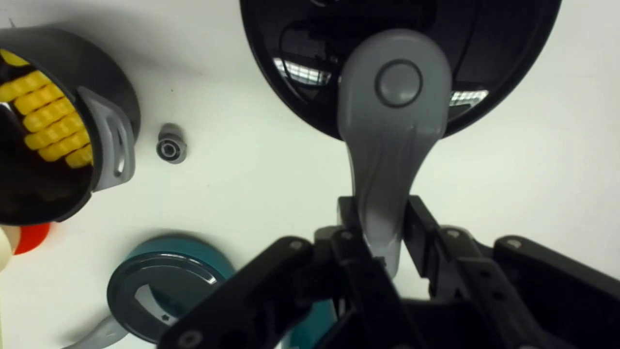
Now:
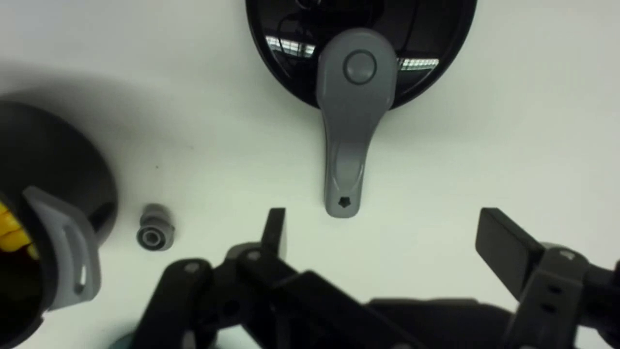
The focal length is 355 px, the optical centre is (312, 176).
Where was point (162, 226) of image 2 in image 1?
[178, 141]
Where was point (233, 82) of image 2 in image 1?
[235, 15]
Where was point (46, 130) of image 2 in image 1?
[84, 50]
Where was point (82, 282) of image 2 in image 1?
[120, 170]
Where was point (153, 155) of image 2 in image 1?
[169, 79]
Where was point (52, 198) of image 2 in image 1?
[97, 97]
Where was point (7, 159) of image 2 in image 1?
[62, 64]
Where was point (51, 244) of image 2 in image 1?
[98, 132]
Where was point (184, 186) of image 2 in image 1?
[195, 108]
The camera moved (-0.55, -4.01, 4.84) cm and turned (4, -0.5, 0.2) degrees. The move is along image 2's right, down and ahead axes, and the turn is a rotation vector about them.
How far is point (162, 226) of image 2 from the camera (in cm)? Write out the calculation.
Match in image 1: (178, 141)
Lens distortion: small
Corrected for the turn = (178, 141) rotated by (-4, 0.5, -0.2) degrees = (182, 166)
Disparity in y = 166 - 226 = -60 px
Pixels from centre = 166 - 176 = -10 px
Depth = (focal length × move down - pixels from centre × move ahead) / disparity = (355 × (-4.01) - (-10) × 4.84) / (-60) = (-1423.55 - (-48.4)) / (-60) = -1375.15 / (-60) = 22.9 cm
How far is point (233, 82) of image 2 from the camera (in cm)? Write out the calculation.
Match in image 1: (235, 15)
Lens distortion: small
Corrected for the turn = (235, 15) rotated by (-4, 0.5, -0.2) degrees = (240, 45)
Disparity in y = 45 - 82 = -37 px
Pixels from centre = 45 - 176 = -131 px
Depth = (focal length × move down - pixels from centre × move ahead) / disparity = (355 × (-4.01) - (-131) × 4.84) / (-37) = (-1423.55 - (-634.04)) / (-37) = -789.51 / (-37) = 21.3 cm
